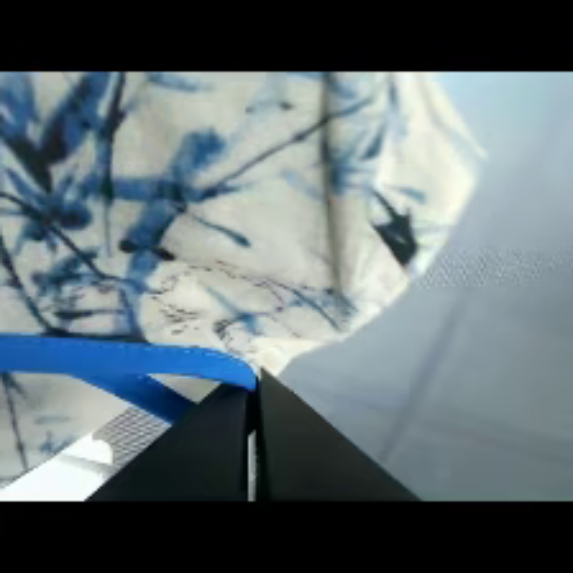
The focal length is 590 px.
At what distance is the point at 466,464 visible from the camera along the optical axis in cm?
25.4

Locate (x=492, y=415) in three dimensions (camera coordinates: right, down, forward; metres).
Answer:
(0.102, 0.041, 0.247)

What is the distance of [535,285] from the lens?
0.738 feet

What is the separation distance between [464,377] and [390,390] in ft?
0.103

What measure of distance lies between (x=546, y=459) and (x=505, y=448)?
0.022 metres

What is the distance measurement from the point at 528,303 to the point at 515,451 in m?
0.070

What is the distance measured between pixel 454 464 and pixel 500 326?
0.065 metres

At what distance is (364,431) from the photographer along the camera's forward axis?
238 mm

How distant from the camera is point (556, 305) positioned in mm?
230

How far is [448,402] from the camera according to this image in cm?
24.1

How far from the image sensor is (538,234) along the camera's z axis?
0.708ft

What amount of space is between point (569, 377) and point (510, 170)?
9.7 centimetres

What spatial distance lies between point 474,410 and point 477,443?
0.056 feet

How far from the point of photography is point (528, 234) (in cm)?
21.5

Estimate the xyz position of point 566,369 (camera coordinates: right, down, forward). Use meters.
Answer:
(0.131, 0.021, 0.244)

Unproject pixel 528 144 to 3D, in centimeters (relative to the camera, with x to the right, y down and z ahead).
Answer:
(9.5, -5.9, 19.9)

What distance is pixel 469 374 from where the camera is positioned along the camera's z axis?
9.33 inches

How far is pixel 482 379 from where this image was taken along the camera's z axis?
239mm
